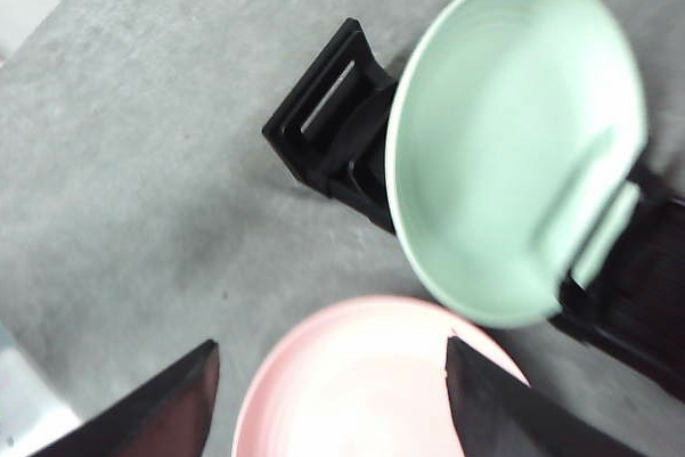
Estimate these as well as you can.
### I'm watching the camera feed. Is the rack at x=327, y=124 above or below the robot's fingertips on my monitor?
Above.

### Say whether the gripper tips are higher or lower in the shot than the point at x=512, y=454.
Higher.

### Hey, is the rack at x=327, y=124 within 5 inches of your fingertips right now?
No.

